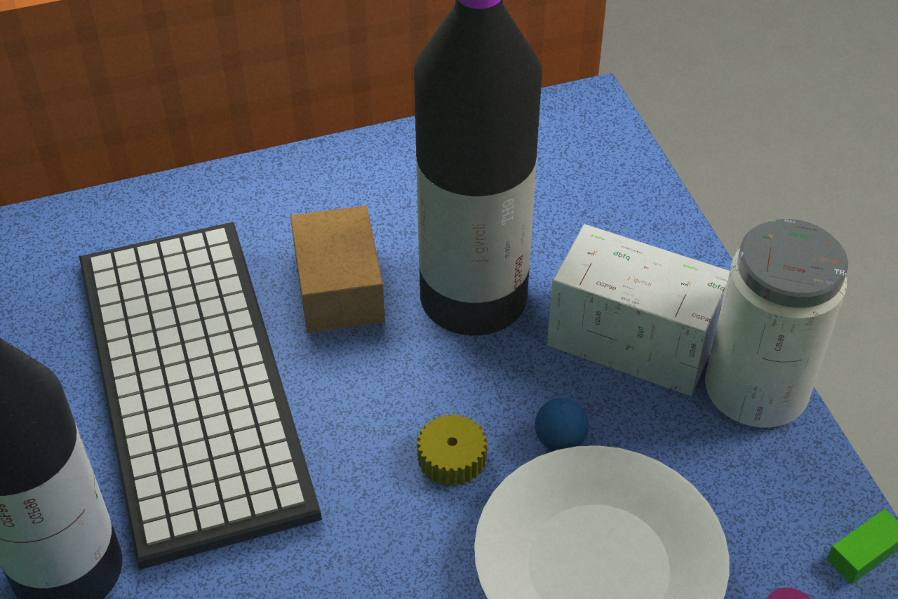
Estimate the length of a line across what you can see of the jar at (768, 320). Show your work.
True size ≈ 7.7 cm
Opposite edges: (722, 305), (828, 340)
Apparent size = √((828 - 722)² + (340 - 305)²) = 112 px
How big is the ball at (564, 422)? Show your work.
True size ≈ 3.8 cm
Opposite edges: (535, 428), (587, 418)
Apparent size = √((587 - 535)² + (428 - 418)²) = 53 px
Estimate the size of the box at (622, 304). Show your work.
True size ≈ 12.7 cm
Opposite edges: (552, 280), (714, 335)
Apparent size = √((714 - 552)² + (335 - 280)²) = 171 px
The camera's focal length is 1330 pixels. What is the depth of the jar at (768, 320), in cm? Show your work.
Depth = focal length · true size / apparent size = 1330 · 7.7 / 112 = 91.4 cm
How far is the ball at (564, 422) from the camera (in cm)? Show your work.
Depth = focal length · true size / apparent size = 1330 · 3.8 / 53 = 95.4 cm
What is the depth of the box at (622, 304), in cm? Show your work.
Depth = focal length · true size / apparent size = 1330 · 12.7 / 171 = 98.8 cm
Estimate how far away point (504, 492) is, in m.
0.937
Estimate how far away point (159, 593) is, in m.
0.910
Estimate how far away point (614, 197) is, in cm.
116.2
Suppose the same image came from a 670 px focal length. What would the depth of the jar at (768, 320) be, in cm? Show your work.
Depth = focal length · true size / apparent size = 670 · 7.7 / 112 = 46.1 cm
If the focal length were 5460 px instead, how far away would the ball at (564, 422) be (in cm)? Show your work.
Depth = focal length · true size / apparent size = 5460 · 3.8 / 53 = 391.5 cm
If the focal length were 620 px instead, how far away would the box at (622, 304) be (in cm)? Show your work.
Depth = focal length · true size / apparent size = 620 · 12.7 / 171 = 46.0 cm
